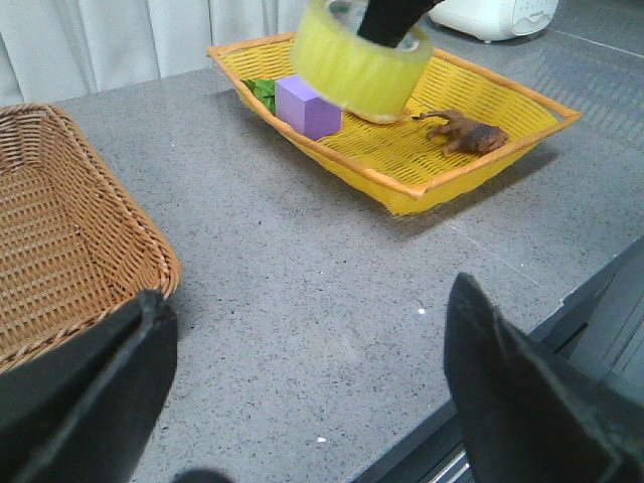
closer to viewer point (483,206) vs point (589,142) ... Point (483,206)
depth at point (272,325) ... 39.2 cm
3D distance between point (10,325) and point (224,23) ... 57.0 cm
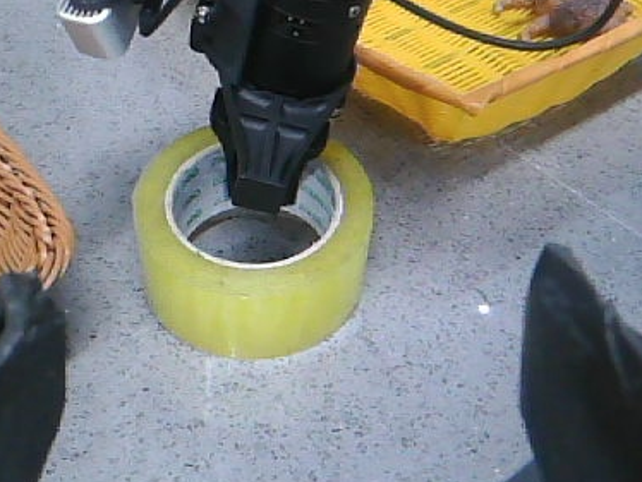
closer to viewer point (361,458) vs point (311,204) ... Point (361,458)
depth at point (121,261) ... 42.9 cm
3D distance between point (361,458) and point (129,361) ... 11.2 cm
